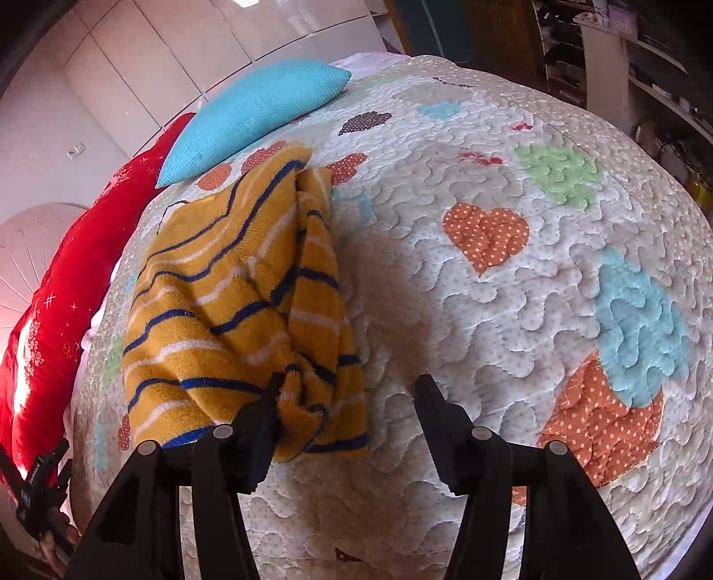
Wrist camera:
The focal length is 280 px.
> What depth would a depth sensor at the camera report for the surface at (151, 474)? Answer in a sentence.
The surface at (151, 474) has a depth from the camera of 0.049 m.
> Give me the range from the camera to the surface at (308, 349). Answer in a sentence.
The range from the camera to the surface at (308, 349) is 0.127 m.
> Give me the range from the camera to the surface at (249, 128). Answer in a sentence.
The surface at (249, 128) lies at roughly 0.408 m from the camera.
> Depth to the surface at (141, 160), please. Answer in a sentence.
The surface at (141, 160) appears at a camera distance of 0.613 m.
